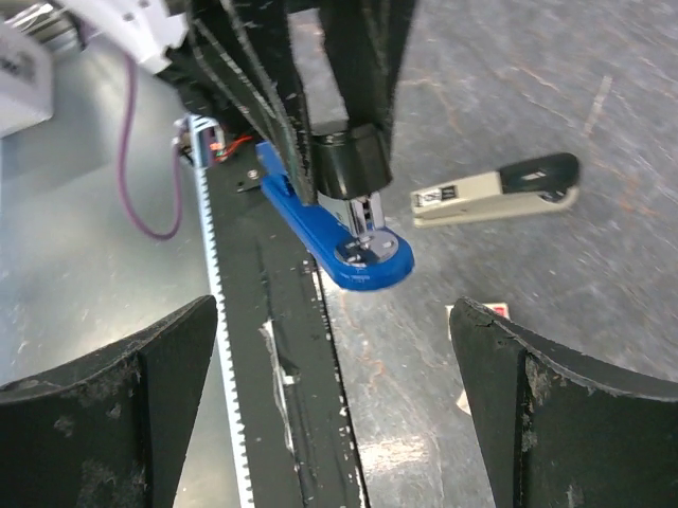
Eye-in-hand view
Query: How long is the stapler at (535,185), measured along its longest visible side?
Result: 14.3 cm
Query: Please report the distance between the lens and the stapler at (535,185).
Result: 35.0 cm
